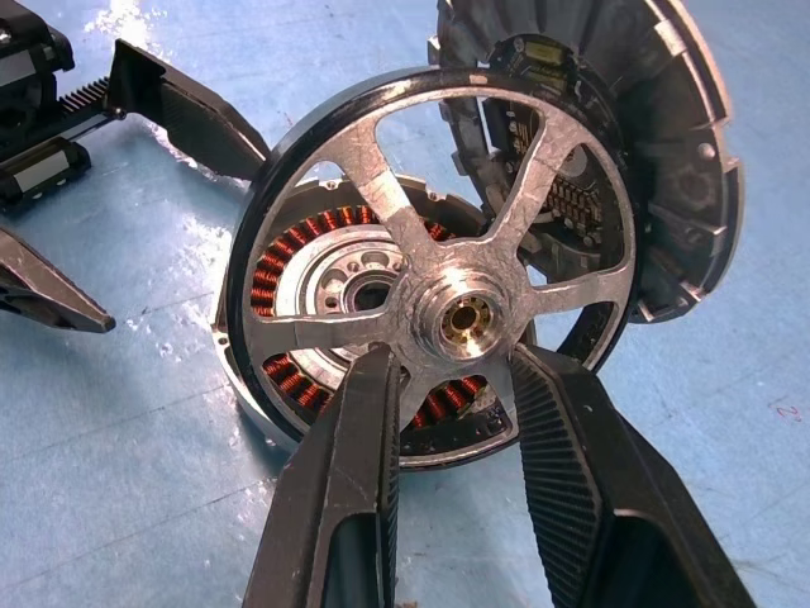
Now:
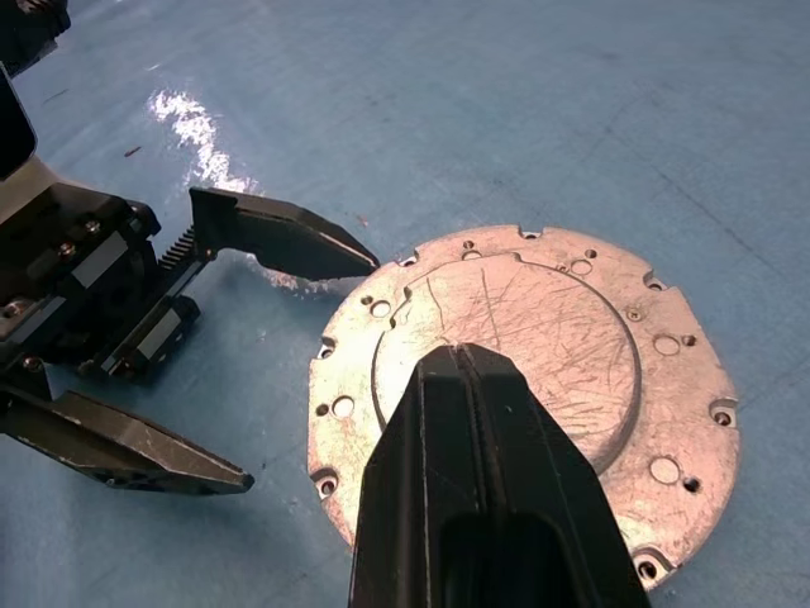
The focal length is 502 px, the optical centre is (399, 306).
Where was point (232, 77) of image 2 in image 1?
out of view
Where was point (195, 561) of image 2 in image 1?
[30, 390]
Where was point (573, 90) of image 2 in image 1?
hidden
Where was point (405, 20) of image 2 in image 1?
out of view
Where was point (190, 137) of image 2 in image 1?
out of view
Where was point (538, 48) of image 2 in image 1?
hidden
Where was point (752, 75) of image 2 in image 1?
hidden
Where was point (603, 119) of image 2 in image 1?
hidden
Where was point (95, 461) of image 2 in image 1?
out of view
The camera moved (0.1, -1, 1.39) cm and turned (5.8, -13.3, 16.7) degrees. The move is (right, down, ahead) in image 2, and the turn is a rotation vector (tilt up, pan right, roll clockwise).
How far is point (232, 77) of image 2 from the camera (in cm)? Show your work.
In image 1: out of view, so can't triangulate
Depth by eye ≈ 30.0 cm
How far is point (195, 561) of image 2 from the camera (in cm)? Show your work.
In image 1: (30, 390)
Lens distortion: small
Without the rotation = (30, 390) rotated by (-5.8, 13.3, -16.7) degrees = (218, 507)
Shift in y = 507 − 561 = -54 px
Pixels from centre = 507 − 306 = 201 px
Depth = (focal length × move down − pixels from centre × move ahead) ÷ shift = (502 × (-1) − 201 × 1.39) ÷ (-54) = (-502 − 279.39) ÷ (-54) = -781.39 ÷ (-54) = 14.5 cm
